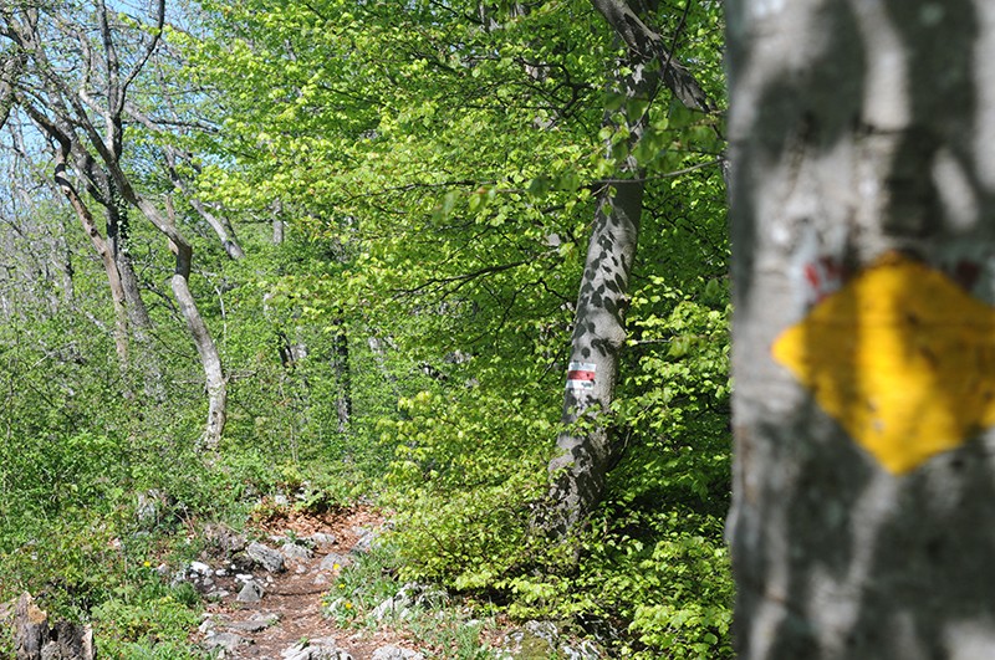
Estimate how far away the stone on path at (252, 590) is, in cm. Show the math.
Edges: (238, 592), (264, 592)
Actual size: about 27.2 cm
Apparent size = 264 - 238 = 26 px
Focal length: about 770 px
Distance = focal length * actual size / apparent size = 770 * 27.2 / 26 = 805.5 cm
